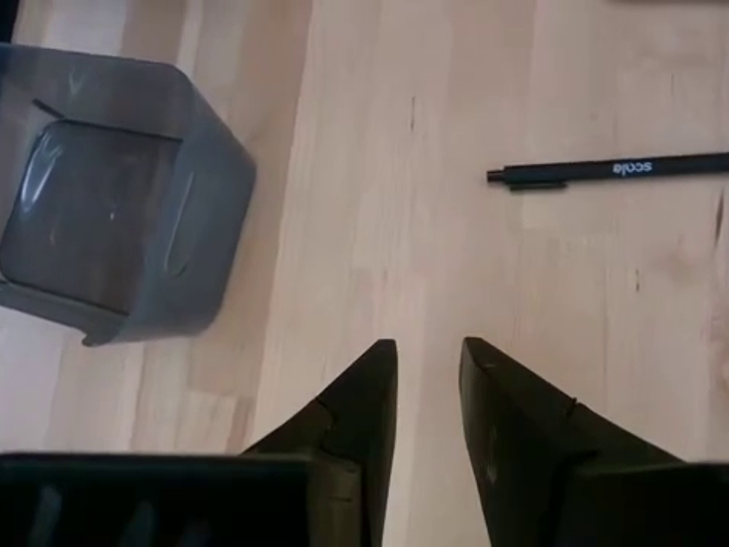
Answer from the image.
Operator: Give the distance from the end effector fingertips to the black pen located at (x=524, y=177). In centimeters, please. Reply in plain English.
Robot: About 18.8 cm from the black pen.
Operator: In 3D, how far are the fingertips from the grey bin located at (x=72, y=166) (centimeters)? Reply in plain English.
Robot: I estimate 33.8 cm.
